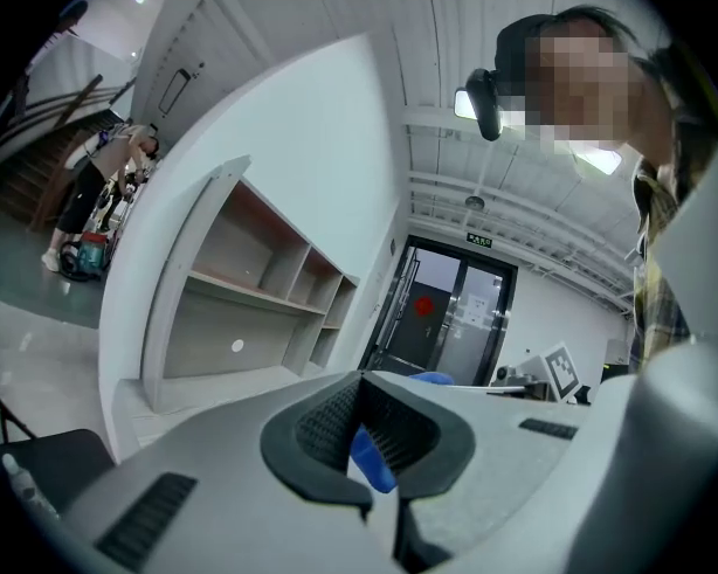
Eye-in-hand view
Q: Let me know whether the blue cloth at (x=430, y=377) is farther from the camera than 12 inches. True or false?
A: false
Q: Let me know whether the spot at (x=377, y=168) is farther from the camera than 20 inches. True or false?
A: true
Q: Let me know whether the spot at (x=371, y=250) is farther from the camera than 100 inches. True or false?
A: false
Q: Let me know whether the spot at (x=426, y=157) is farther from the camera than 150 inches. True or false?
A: false
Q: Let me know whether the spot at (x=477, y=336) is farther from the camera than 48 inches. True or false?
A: true
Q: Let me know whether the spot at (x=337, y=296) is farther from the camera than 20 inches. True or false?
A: true
